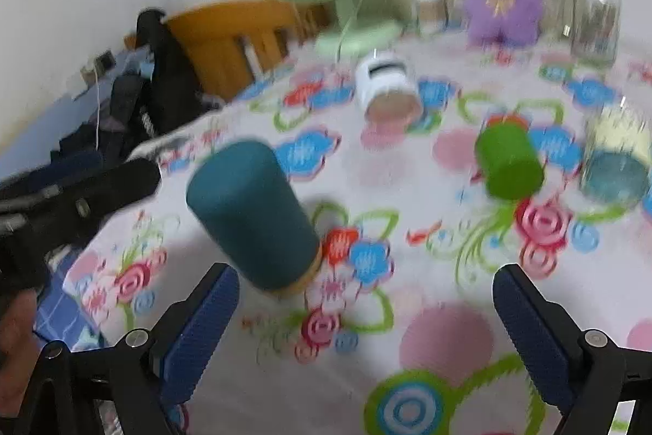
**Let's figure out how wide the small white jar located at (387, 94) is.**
6.4 cm

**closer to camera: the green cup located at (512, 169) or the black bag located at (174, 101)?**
the green cup

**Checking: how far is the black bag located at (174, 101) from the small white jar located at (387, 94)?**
85.3 cm

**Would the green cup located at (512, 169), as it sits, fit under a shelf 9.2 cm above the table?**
yes

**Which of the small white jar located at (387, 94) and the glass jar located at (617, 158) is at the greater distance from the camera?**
the small white jar

